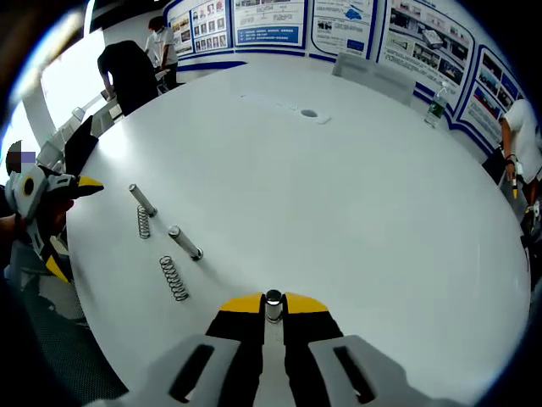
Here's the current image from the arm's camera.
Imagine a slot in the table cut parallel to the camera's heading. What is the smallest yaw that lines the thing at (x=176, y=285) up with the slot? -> ~37 deg
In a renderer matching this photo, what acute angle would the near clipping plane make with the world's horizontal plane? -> ~36 deg
